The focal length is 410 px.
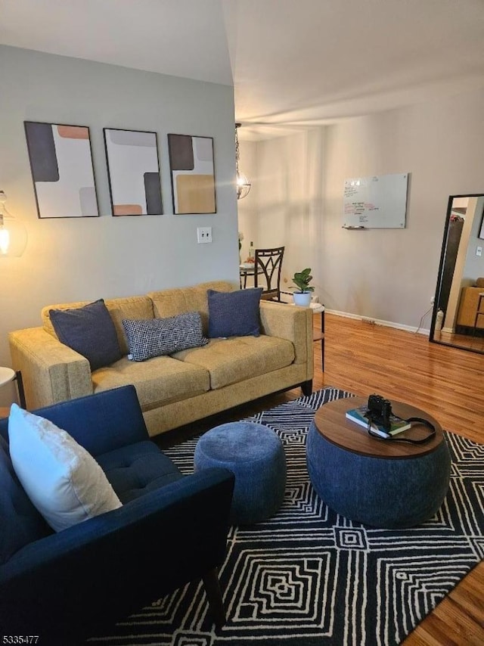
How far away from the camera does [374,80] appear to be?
3.39 m

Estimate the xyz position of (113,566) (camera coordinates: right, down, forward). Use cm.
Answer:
(-33, 63, 105)

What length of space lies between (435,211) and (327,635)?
415 centimetres

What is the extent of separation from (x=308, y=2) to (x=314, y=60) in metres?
0.86

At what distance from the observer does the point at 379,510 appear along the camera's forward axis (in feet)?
5.67

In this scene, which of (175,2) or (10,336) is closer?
(175,2)

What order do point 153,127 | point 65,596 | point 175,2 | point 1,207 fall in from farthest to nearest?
1. point 153,127
2. point 1,207
3. point 175,2
4. point 65,596

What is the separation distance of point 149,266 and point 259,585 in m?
2.31

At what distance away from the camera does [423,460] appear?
1.66 metres

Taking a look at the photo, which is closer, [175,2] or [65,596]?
[65,596]

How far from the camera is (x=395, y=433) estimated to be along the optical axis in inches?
70.1

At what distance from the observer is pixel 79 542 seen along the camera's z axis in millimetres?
975

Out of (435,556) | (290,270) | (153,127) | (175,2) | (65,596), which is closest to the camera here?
(65,596)

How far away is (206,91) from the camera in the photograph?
321 cm

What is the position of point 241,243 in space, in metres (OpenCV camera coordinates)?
(-0.01, -1.26, 6.49)

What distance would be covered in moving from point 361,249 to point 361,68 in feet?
7.90

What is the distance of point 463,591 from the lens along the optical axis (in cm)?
150

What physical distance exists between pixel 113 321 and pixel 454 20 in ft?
8.88

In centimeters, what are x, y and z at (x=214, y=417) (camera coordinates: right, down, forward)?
(-18, 62, 268)

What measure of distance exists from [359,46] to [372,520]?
9.15 ft

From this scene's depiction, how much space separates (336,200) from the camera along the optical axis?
17.6 ft

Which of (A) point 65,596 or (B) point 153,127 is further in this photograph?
(B) point 153,127

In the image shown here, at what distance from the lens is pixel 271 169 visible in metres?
6.12
